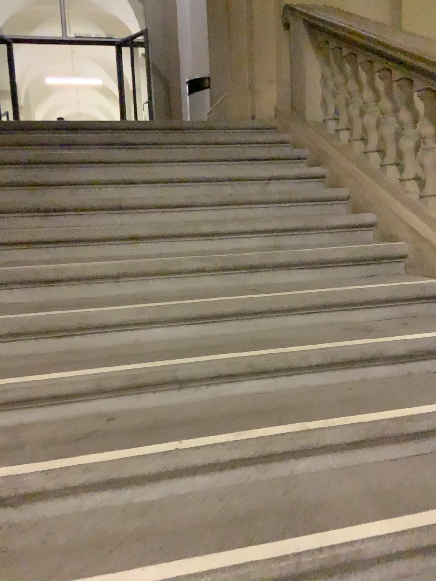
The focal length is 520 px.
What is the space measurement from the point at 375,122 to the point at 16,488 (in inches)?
109

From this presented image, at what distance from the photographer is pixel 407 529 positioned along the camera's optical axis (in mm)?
1323

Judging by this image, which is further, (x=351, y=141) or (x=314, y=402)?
(x=351, y=141)

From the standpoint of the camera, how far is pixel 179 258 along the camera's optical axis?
2.50 meters

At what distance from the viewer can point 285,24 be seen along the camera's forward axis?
4119mm

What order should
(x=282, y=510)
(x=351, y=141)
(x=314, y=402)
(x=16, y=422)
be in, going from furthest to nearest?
1. (x=351, y=141)
2. (x=314, y=402)
3. (x=16, y=422)
4. (x=282, y=510)

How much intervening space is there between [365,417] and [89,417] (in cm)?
88

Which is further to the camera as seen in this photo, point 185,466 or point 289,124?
point 289,124

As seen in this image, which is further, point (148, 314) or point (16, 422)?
point (148, 314)

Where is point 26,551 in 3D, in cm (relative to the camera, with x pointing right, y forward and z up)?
(-48, 130, -65)

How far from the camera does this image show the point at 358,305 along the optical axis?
234 centimetres

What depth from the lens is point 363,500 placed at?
4.78 feet

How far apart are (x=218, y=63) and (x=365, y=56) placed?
1.71 meters

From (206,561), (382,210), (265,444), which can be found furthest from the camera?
(382,210)

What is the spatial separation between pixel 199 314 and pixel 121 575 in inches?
44.0

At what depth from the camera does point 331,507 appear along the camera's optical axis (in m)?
1.43

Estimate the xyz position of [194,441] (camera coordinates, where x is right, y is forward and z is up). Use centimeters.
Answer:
(-7, 153, -45)

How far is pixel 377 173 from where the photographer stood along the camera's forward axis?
10.2 ft

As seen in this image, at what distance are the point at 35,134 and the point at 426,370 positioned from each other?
3072mm

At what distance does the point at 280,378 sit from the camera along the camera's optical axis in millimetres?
1897

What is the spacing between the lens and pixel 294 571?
4.17 ft

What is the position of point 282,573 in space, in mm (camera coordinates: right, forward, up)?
(157, 1268, -690)

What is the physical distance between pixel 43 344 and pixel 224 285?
2.67 ft
